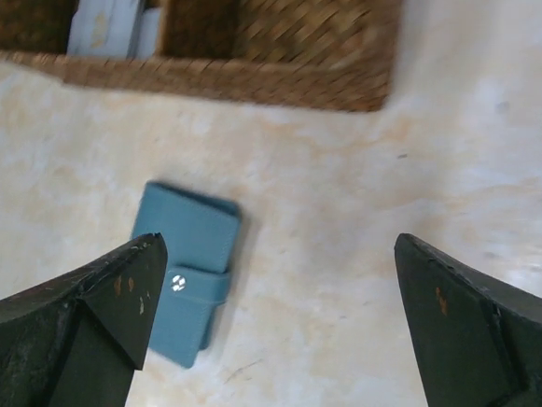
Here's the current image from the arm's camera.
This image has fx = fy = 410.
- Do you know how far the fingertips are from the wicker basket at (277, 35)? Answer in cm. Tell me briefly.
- Something like 16.9 cm.
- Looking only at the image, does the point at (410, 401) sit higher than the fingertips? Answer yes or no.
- No.
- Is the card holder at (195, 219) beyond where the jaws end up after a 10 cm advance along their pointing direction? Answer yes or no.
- no
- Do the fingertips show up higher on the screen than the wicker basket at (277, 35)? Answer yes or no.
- No.
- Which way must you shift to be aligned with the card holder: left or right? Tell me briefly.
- My answer: left.
